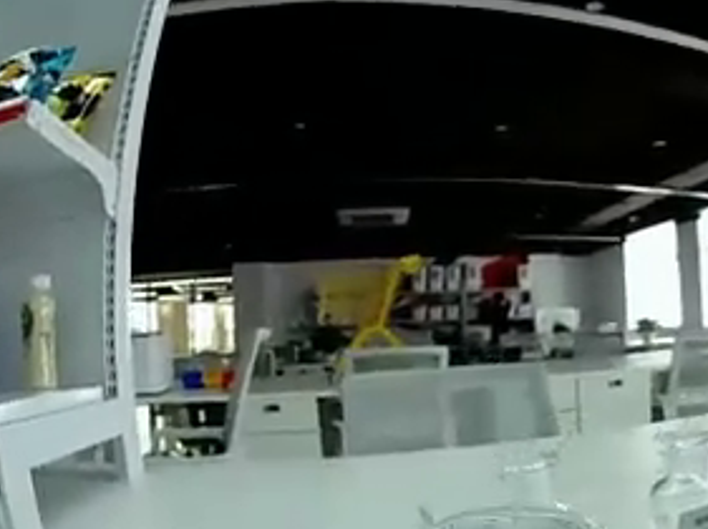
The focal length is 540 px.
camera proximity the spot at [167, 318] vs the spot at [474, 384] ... spot at [474, 384]
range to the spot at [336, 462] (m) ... 0.95
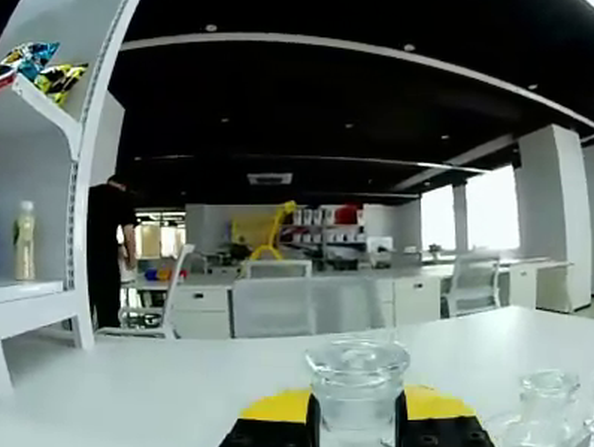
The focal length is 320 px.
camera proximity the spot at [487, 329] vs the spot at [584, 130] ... spot at [487, 329]
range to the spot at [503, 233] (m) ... 4.12
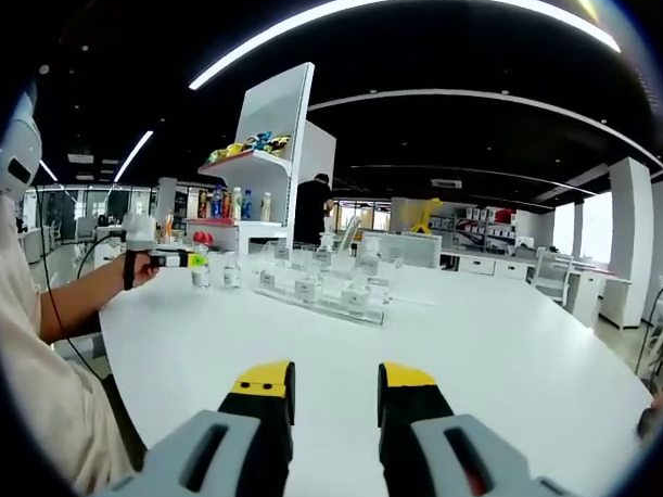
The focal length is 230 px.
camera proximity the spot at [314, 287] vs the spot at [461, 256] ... spot at [314, 287]
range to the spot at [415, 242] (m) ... 1.23
